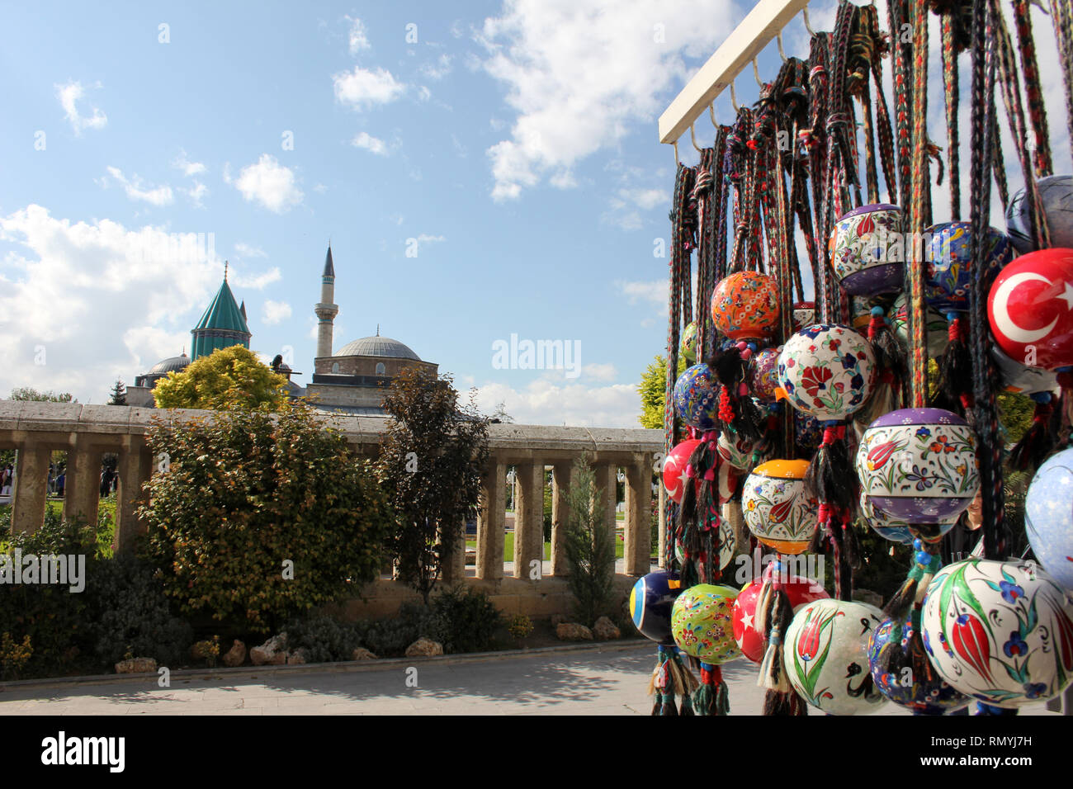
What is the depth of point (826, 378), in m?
1.56
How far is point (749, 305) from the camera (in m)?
1.98
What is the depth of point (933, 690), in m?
1.32
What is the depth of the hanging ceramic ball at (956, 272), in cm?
137.2
